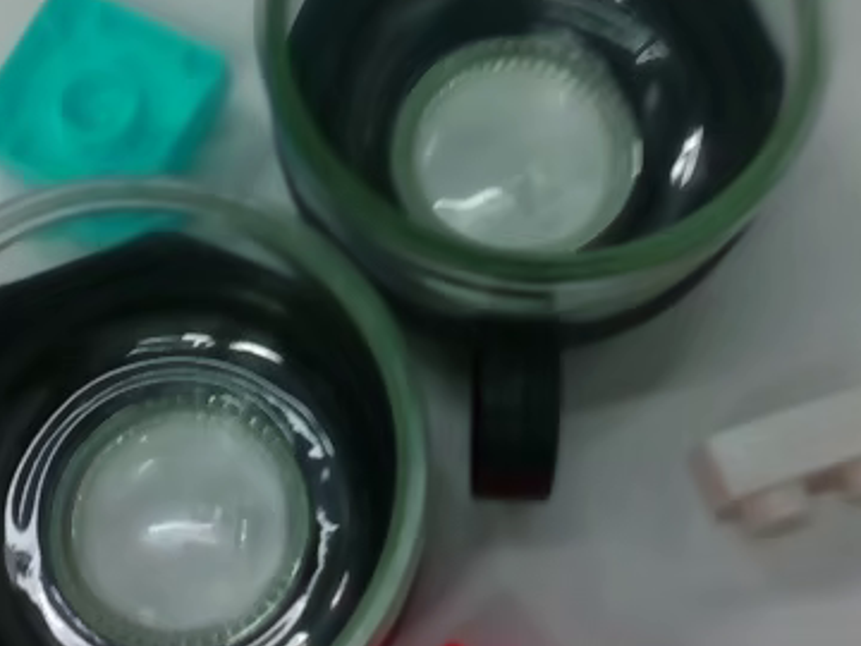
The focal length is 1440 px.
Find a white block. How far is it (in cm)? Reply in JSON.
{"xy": [843, 443], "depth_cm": 21.3}
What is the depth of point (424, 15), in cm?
23.3
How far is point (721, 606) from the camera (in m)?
0.219
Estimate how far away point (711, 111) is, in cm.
21.9
